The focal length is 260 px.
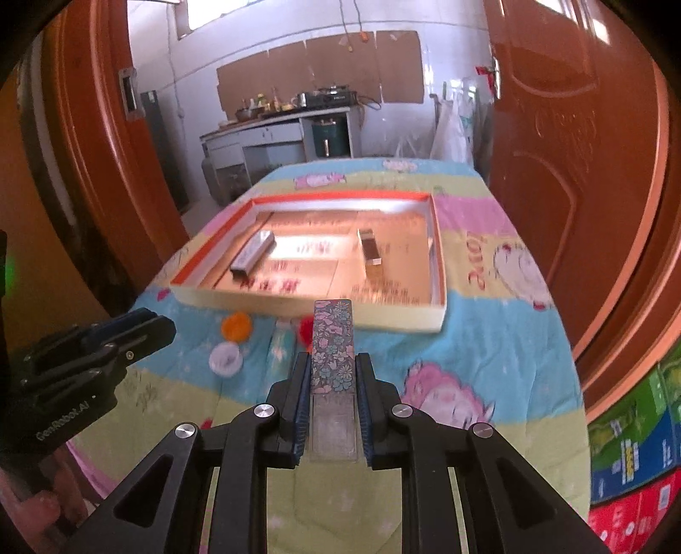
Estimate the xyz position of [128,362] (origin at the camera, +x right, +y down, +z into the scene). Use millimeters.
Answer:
(-113, 38, 106)

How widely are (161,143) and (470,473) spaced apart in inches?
121.78

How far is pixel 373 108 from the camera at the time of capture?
1.662 metres

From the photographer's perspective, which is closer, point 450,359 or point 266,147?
point 450,359

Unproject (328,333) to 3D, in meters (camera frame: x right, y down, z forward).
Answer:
(-0.004, 0.019, 0.122)

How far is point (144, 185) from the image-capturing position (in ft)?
0.987

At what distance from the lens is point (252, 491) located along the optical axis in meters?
0.046

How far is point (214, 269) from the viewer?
328 mm

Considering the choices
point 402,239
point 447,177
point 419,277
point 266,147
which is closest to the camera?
point 419,277

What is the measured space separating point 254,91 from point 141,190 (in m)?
2.191

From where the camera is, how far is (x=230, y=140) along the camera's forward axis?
163.3 cm

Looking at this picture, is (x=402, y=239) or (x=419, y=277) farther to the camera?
(x=402, y=239)

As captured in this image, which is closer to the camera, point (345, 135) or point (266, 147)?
point (345, 135)

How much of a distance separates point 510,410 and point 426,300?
129 millimetres

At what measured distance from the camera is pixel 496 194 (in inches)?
35.12

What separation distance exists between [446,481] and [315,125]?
1934 mm

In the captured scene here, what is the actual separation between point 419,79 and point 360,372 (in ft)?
7.316

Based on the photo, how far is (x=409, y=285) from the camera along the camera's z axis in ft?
0.843

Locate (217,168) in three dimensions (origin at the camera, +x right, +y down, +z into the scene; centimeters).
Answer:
(-97.7, -101.5, 183.3)

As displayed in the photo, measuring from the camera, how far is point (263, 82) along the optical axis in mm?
1669

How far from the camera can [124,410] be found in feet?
0.585

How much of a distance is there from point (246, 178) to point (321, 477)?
219.3 cm

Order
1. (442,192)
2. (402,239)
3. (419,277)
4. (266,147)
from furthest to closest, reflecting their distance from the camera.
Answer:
(266,147)
(442,192)
(402,239)
(419,277)
